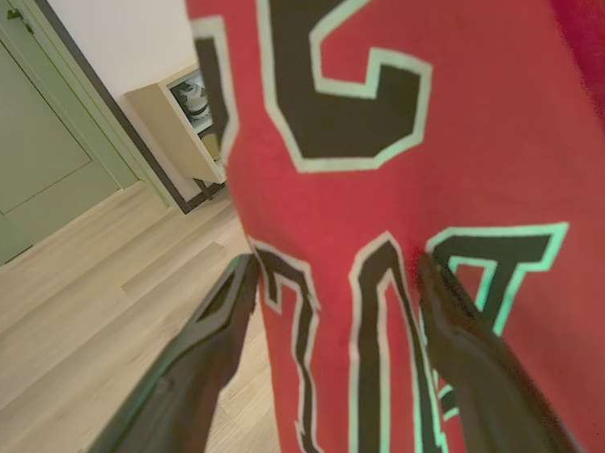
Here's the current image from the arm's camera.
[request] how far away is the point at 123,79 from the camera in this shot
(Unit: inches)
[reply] 59.9
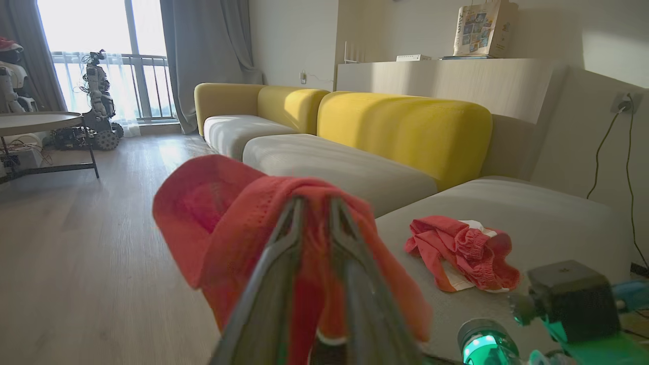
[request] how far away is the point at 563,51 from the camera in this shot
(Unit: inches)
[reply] 44.1
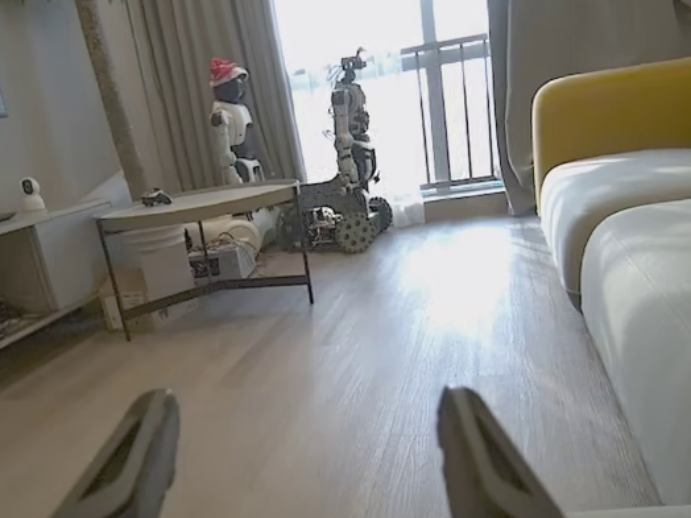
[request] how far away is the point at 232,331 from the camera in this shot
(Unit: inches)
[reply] 90.7
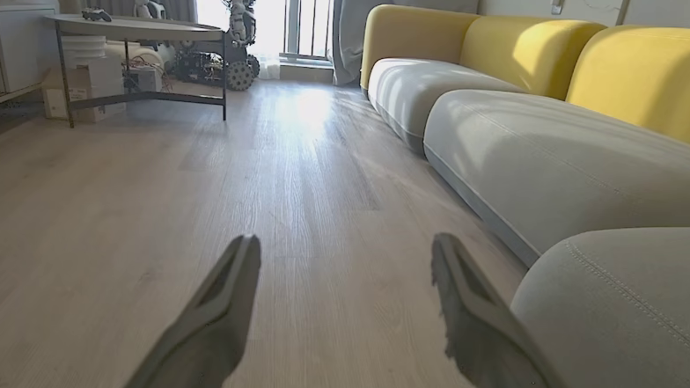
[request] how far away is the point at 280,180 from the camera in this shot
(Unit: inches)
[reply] 63.0
